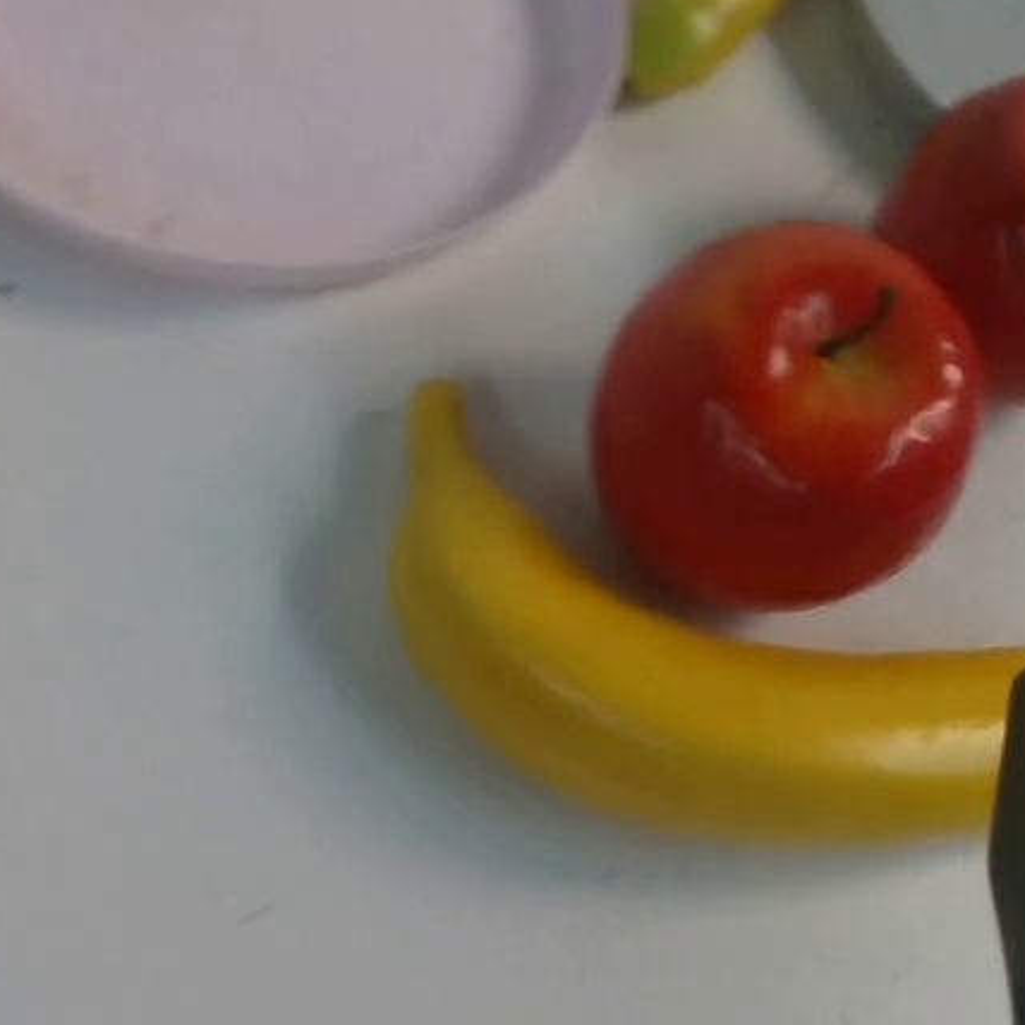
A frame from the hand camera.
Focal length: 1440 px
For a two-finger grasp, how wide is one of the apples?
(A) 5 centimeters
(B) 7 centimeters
B
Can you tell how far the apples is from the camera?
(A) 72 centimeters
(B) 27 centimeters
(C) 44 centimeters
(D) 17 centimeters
B
